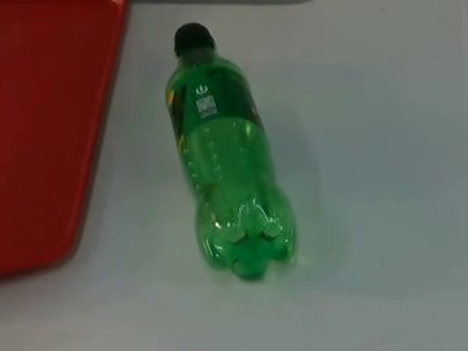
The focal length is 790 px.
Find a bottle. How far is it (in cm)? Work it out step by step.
Pixel: (245, 222)
Endpoints: (183, 164), (266, 136)
Size in the image = √((266 − 183)² + (164 − 136)²) = 88 px
Actual size ≈ 5.7 cm
Depth = focal length × actual size / size in the image = 790 × 5.7 / 88 = 51.2 cm
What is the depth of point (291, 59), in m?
0.656
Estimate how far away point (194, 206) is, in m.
0.547
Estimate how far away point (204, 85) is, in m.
0.534
